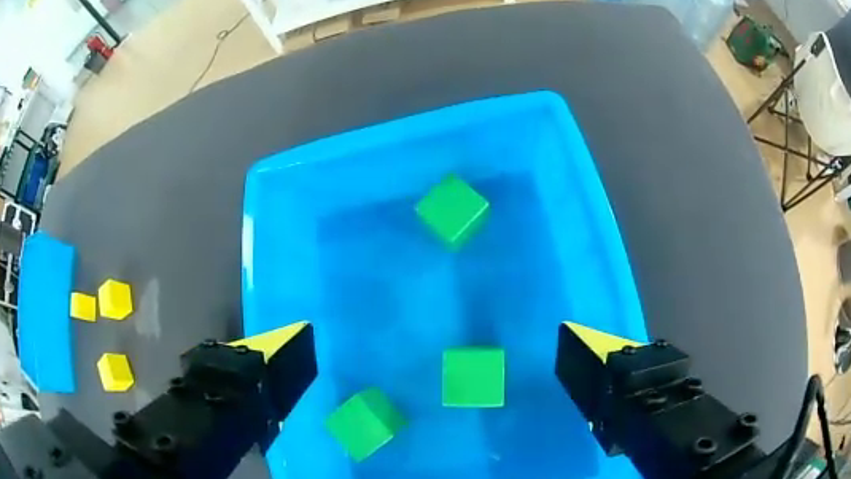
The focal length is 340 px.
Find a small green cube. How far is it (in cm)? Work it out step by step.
Position in the image: (454, 209)
Endpoints: (433, 188), (474, 230)
Size in the image = √((474 − 433)² + (230 − 188)²) = 59 px
Real size ≈ 3.2 cm
Depth = focal length × real size / size in the image = 340 × 3.2 / 59 = 18.4 cm
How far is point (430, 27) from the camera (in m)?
0.281
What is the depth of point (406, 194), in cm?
21.1
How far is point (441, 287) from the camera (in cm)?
19.7
